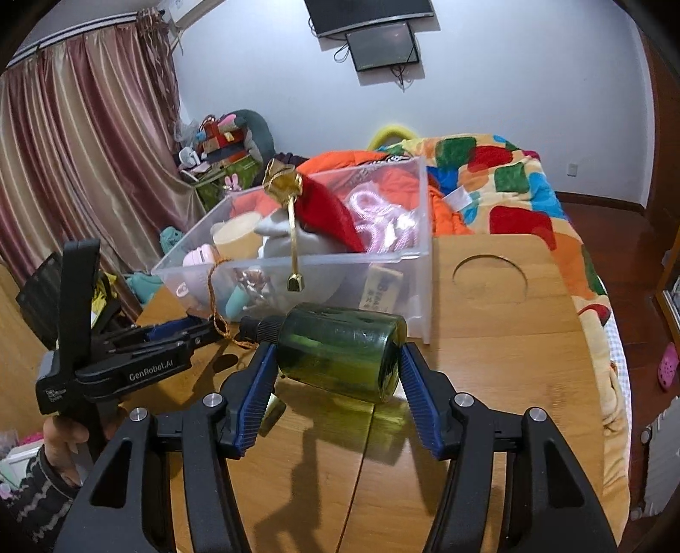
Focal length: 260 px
1. What's the depth of the spot at pixel (317,510) in this frame?
1: 4.2 in
2: 7.2 in
1
2. Please report the distance between the lens and the spot at pixel (527,102).
1: 199.1 in
2: 42.2 in
3: 19.4 in
4: 91.7 in
2
3. Of the spot at pixel (362,497) and the spot at pixel (329,115), which lies nearer to the camera?
1: the spot at pixel (362,497)
2: the spot at pixel (329,115)
1
